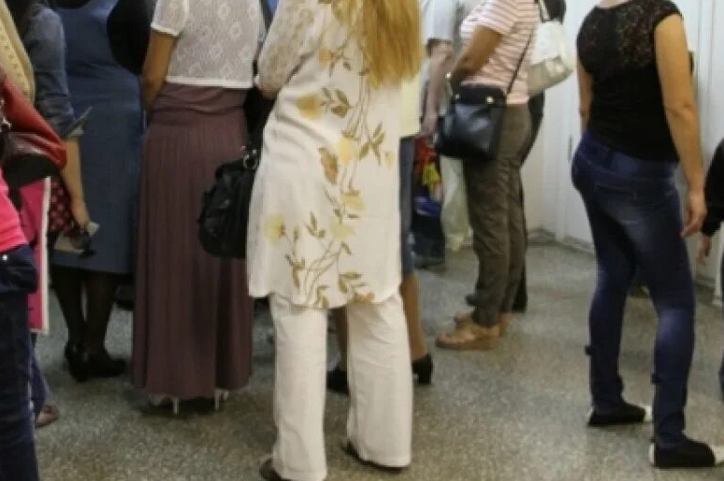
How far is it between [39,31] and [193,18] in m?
0.41

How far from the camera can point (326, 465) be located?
11.3ft

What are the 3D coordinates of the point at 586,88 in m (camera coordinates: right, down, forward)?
(0.58, -0.39, 3.53)

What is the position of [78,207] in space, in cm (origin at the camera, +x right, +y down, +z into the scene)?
(-77, -9, 371)

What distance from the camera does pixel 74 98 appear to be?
389 cm

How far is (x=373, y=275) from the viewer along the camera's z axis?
320 cm

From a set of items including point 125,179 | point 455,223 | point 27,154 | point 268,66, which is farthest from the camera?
point 455,223

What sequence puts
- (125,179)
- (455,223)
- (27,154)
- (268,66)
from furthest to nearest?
(455,223), (125,179), (268,66), (27,154)

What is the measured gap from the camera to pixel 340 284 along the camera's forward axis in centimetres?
316

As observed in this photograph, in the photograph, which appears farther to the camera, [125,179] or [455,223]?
[455,223]

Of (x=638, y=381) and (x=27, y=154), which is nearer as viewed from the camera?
(x=27, y=154)

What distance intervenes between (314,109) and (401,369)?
0.68 m

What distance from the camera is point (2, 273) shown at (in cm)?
235

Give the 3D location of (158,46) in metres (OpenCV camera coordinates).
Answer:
(-0.54, -0.51, 3.59)

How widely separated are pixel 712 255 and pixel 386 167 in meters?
2.49

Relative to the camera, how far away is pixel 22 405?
246 centimetres

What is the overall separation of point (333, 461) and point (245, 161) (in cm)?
81

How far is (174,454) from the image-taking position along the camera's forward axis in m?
3.54

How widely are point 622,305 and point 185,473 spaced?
121cm

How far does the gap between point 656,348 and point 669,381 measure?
9cm

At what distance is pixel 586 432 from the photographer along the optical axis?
12.3 ft

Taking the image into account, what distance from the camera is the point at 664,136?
10.8ft

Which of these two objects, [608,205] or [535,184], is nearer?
[608,205]
